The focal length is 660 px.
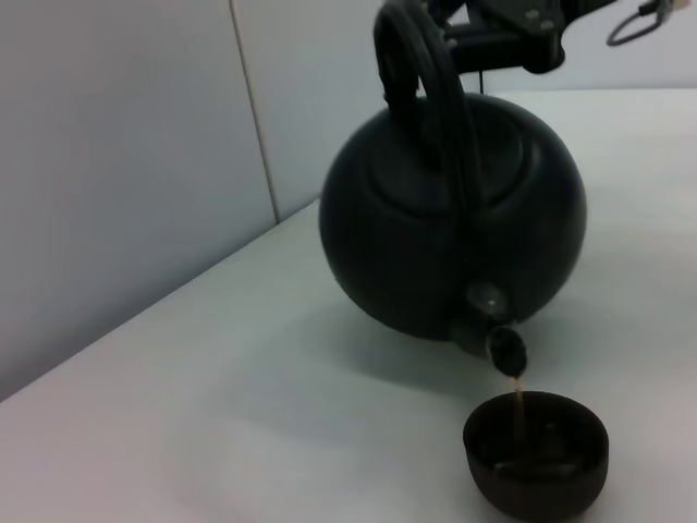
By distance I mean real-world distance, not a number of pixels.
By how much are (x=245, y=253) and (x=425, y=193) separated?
0.26 metres

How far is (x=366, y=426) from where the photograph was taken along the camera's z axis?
12.04 inches

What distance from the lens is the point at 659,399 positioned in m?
0.29

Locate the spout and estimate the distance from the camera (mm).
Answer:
(503,347), 240 mm

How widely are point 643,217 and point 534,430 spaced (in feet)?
0.80

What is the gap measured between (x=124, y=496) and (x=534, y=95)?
65.2 cm

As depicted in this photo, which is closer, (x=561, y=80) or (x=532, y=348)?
(x=532, y=348)

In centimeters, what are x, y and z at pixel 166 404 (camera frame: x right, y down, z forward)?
(-9.1, 7.3, 34.8)

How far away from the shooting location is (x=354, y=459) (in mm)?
288

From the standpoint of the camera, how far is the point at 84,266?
0.42 m

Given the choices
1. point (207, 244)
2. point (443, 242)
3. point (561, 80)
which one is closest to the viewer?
point (443, 242)

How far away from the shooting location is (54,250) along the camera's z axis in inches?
15.70

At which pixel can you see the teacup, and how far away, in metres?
[535,454], 0.265 metres

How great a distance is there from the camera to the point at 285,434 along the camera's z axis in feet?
1.02

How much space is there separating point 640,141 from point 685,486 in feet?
1.34

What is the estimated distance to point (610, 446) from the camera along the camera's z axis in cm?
27.2

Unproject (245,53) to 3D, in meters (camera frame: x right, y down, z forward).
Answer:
(-0.071, -0.157, 0.496)

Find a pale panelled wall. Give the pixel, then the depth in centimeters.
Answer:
(132, 163), 43.2 centimeters

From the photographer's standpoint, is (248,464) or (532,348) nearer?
(248,464)

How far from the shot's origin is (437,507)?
25.8 cm

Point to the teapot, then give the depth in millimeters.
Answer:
(452, 223), 264 millimeters
